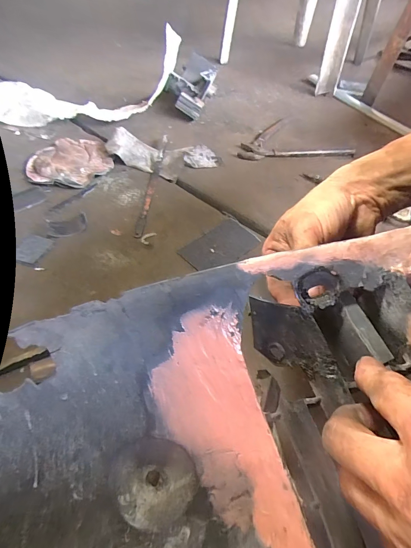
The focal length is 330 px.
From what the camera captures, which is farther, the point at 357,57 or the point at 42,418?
the point at 357,57

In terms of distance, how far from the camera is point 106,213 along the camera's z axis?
52.8 centimetres

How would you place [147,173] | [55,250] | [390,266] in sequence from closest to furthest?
[390,266], [55,250], [147,173]

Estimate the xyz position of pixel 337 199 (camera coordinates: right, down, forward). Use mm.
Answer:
(103, -58, 260)

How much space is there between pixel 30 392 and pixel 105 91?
2.699 feet

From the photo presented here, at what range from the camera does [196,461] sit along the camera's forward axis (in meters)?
0.237

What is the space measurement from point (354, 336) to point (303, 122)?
2.408ft

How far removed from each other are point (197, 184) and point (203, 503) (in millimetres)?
499

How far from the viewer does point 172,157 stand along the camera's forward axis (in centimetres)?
64.0

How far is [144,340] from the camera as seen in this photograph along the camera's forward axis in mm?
236

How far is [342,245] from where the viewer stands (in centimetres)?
21.6

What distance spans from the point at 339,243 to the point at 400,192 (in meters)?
0.109

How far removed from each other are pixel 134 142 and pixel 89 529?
0.584 metres

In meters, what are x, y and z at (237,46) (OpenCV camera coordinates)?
(0.107, -0.769, 1.122)

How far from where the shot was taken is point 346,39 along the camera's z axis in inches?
33.18

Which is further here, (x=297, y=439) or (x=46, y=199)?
(x=46, y=199)

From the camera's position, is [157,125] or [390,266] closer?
[390,266]

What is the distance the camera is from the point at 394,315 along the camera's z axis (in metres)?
0.210

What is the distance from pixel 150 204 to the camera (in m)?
0.551

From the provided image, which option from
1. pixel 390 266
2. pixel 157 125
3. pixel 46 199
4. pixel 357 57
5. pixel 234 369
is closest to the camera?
pixel 390 266

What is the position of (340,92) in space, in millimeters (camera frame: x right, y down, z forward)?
(385, -516, 945)

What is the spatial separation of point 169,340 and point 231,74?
3.261 feet

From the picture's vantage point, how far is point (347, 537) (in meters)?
0.192
